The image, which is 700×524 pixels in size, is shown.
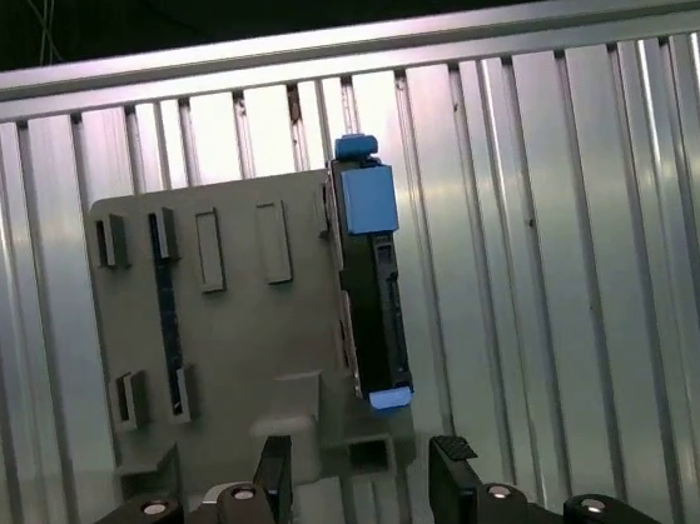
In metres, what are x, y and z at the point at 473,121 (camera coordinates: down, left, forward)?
(-0.103, -0.091, 0.370)

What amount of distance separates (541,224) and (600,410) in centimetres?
14.4

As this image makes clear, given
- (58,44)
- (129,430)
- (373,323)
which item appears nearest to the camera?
(373,323)

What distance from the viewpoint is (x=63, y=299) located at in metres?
0.351

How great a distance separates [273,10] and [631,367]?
3.788 ft

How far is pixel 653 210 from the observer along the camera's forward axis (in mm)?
375

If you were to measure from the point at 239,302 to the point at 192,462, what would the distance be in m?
0.119

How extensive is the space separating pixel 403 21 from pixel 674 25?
0.202 m

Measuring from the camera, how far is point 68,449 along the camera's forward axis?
1.150 ft

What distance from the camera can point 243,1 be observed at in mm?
1204

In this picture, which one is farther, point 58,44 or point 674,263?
point 58,44

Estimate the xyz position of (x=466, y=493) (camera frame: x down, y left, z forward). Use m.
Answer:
(0.055, -0.027, 0.117)

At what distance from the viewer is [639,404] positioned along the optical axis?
1.216 feet

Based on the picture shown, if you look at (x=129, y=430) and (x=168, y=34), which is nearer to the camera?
(x=129, y=430)

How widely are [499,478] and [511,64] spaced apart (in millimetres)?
307

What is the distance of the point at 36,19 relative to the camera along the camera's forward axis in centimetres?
118.7

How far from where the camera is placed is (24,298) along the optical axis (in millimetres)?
349

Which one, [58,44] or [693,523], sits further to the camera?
[58,44]

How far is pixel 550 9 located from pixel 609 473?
1.134ft

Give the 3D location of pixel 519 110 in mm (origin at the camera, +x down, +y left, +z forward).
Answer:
(-113, -126, 374)

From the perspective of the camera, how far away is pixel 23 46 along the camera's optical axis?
1.184 m

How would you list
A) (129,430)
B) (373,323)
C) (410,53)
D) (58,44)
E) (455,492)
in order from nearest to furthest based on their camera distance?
(455,492), (373,323), (129,430), (410,53), (58,44)

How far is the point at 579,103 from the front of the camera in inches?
14.74
